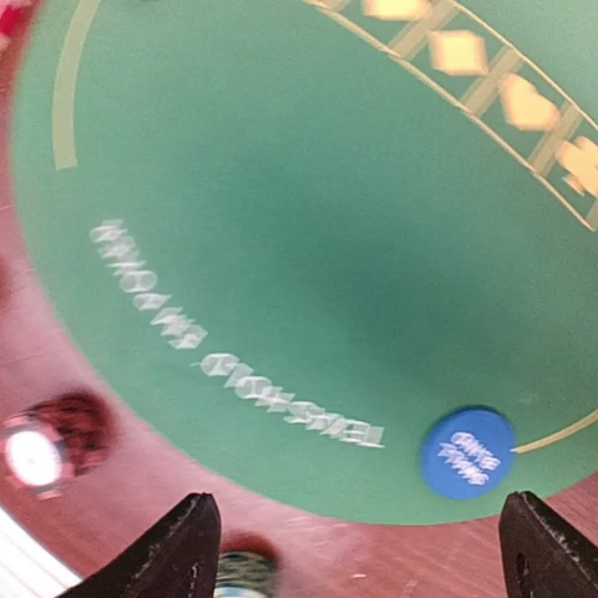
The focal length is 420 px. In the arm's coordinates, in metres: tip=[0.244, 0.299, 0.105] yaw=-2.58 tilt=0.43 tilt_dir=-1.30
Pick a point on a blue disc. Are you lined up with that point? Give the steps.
Blue disc: pixel (467, 452)
Spot straight below the gripper: (332, 417)
Error right in the image ≈ 0.065 m
Error up in the image ≈ -0.023 m
Image right, in the arm's axes = (cos(yaw), sin(yaw)) = (cos(-2.58), sin(-2.58)) = (-0.846, -0.533)
Image up, in the arm's axes = (-sin(yaw), cos(yaw)) = (0.533, -0.846)
Move = error right · image right + error up · image up = 0.065 · (-0.846, -0.533) + (-0.023) · (0.533, -0.846) = (-0.067, -0.015) m
New position = tip + move = (0.244, 0.299) + (-0.067, -0.015) = (0.177, 0.284) m
Distance to move = √((-0.067)² + (-0.015)²) = 0.069 m
Lined up (within 0.02 m)? 0.069 ≥ 0.02, so no
